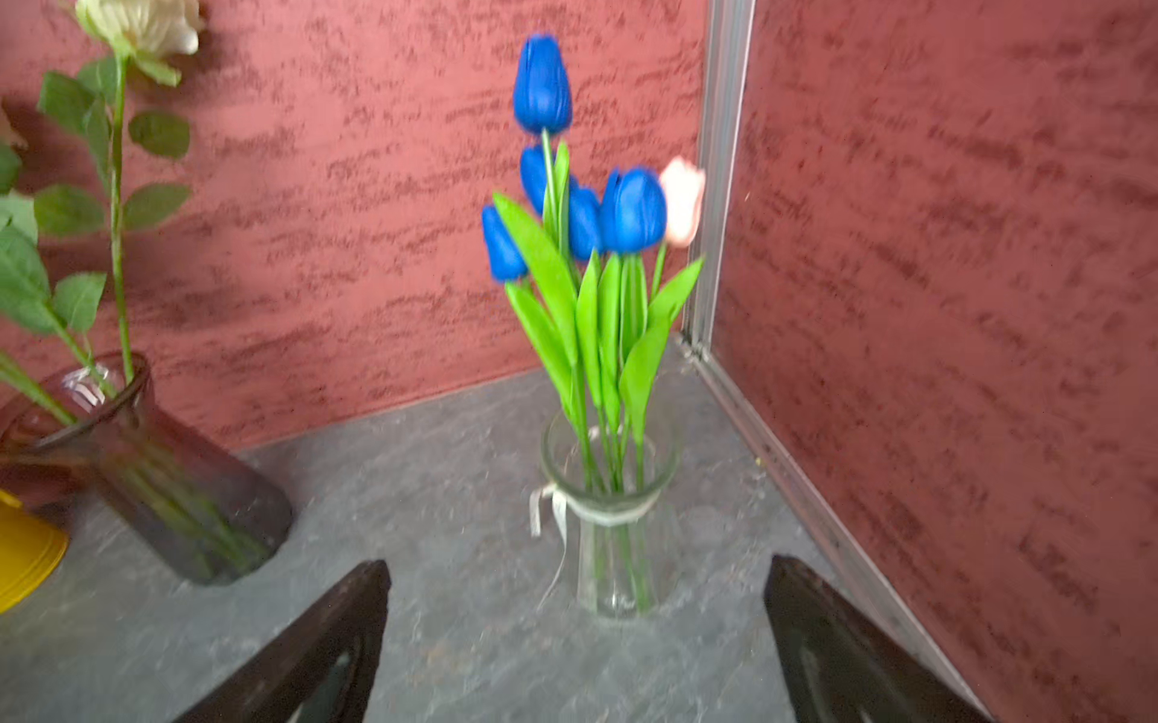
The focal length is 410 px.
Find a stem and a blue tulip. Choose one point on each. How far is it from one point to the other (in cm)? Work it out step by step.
Stem: pixel (122, 58), depth ≈ 28.3 cm
Blue tulip: pixel (540, 84), depth ≈ 21.6 cm
Offset across the image ≈ 30.3 cm
Depth offset = 28.3 − 21.6 = 6.7 cm
Distance = √(offset across the image² + depth offset²) = √(30.3² + 6.7²) = 31.0 cm
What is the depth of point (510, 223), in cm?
21.5
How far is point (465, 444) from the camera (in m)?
0.505
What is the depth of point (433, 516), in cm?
44.0
